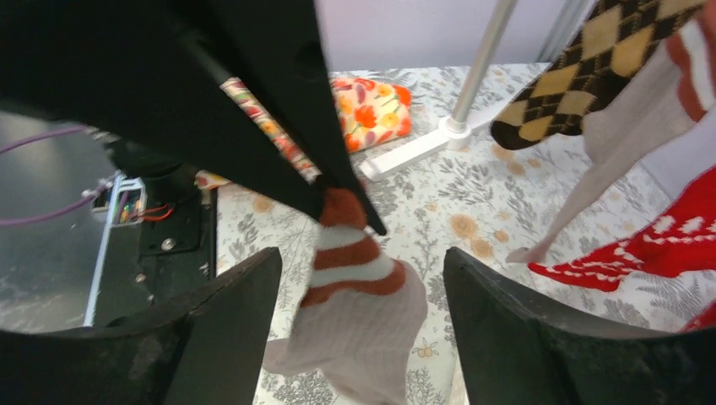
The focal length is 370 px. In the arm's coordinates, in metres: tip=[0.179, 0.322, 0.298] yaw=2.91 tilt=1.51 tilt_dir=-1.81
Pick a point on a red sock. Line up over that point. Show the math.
Red sock: at (669, 249)
Where the gripper would land: (359, 251)
Error right in the picture ≈ 0.195 m
Error up in the picture ≈ 0.036 m
Picture right, in the arm's axes = (cos(yaw), sin(yaw)) = (cos(2.91), sin(2.91)) = (-0.973, 0.230)
Picture up, in the arm's axes = (-sin(yaw), cos(yaw)) = (-0.230, -0.973)
Move = error right · picture right + error up · picture up = 0.195 · (-0.973, 0.230) + 0.036 · (-0.230, -0.973) = (-0.198, 0.010) m
Target = tip + move = (0.179, 0.322) + (-0.198, 0.010) = (-0.019, 0.332) m
Length of the move = √((-0.198)² + 0.010²) = 0.198 m
Lined up already (within 0.02 m)? 0.198 ≥ 0.02, so no
